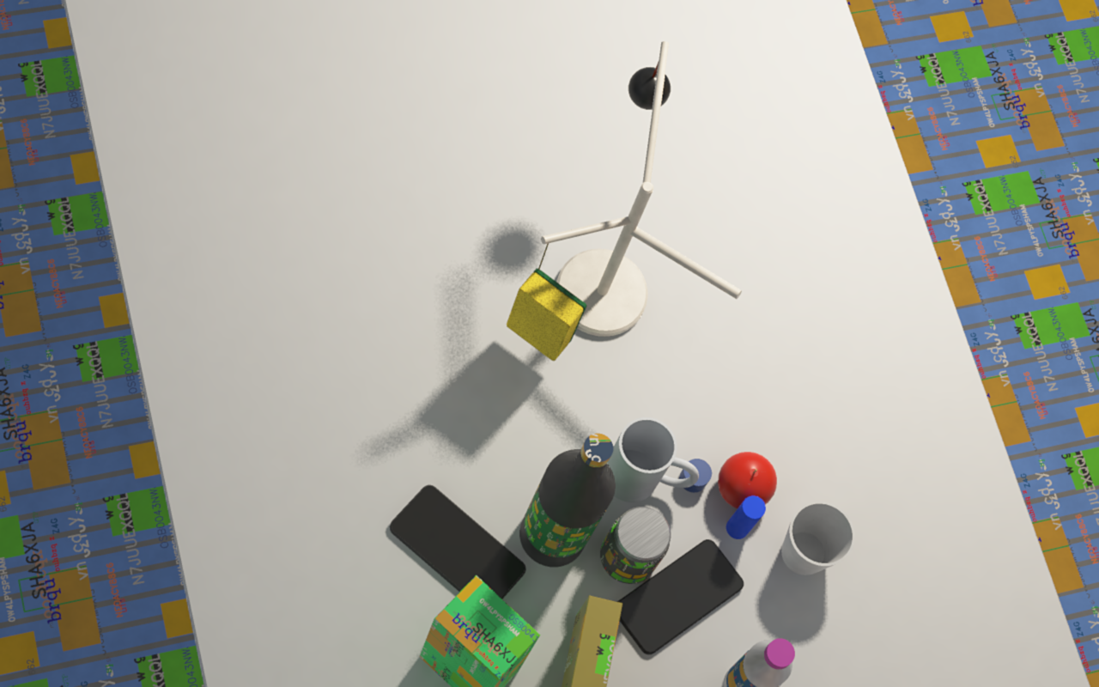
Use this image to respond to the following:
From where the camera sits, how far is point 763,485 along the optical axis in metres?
2.273

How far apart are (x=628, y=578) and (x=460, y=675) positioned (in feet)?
0.759

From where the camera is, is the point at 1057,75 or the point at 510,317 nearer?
the point at 510,317

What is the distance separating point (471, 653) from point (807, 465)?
0.521 metres

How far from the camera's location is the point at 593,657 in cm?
213.6

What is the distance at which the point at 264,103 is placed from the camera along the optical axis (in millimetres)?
2424

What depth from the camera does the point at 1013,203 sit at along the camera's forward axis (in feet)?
11.565

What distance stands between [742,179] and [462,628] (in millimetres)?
733

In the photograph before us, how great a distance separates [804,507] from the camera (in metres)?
2.250

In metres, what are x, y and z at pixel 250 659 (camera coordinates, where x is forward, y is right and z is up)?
(2.171, -0.322, -0.339)

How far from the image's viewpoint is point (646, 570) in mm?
2216

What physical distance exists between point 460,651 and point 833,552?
0.476m

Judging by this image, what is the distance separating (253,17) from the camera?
8.090ft

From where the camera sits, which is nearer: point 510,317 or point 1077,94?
point 510,317

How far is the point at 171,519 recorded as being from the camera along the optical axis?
221.7 cm

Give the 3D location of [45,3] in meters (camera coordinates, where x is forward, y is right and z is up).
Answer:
(3.388, -0.845, 0.570)

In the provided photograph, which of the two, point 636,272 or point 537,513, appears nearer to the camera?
point 537,513
